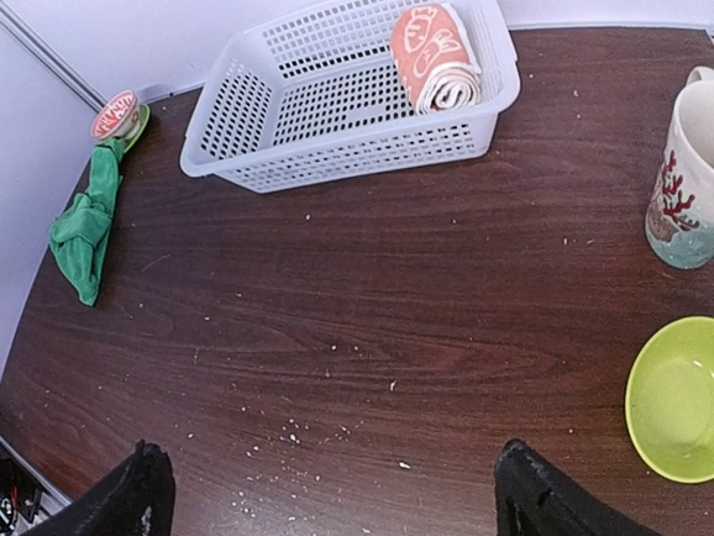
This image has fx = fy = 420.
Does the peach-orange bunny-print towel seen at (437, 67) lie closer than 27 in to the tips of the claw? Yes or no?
Yes
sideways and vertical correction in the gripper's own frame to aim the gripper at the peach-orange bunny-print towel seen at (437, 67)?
4.4 in to the right, 3.9 in up
